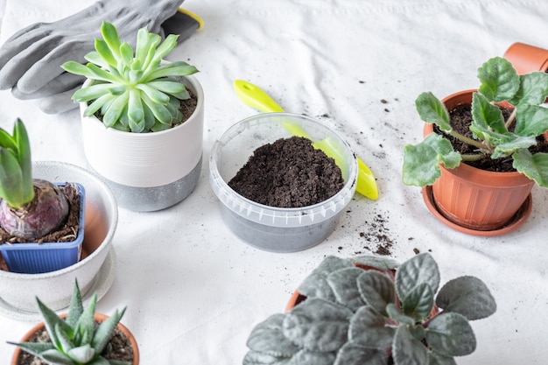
Check whether the width of the terracotta pot with african violet at <477, 192> is under 4.5 centimeters. Answer yes or no. -> no
For a two-finger grasp, how wide is the clear plastic container at <276, 218> (cm)? Leave out the unit. -> 12.3
What's the spatial distance between the terracotta pot with african violet at <477, 192> and the yellow plastic trowel at <325, 146> (cm)? Leave out the unit. -> 15.1
